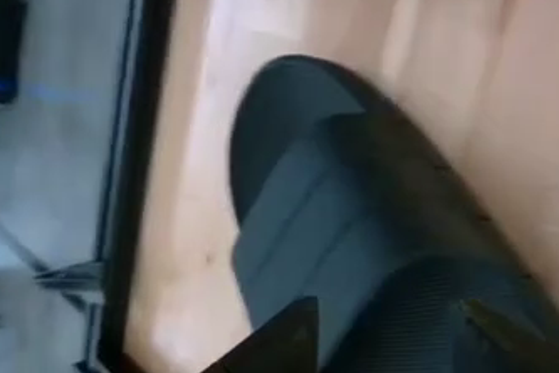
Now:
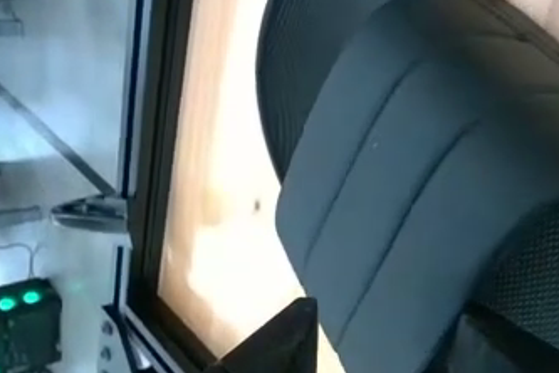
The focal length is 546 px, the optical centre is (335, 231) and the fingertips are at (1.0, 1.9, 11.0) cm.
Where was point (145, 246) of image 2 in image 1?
[115, 302]
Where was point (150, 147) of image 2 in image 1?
[123, 218]
